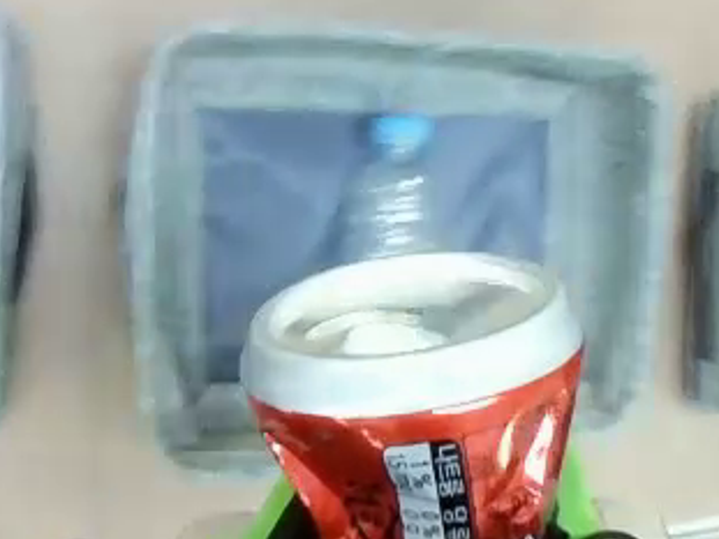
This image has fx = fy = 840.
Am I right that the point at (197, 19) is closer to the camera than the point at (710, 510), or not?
Yes

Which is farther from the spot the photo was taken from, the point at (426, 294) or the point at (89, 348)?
The point at (89, 348)

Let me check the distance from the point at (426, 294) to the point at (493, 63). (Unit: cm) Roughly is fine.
Approximately 36 cm

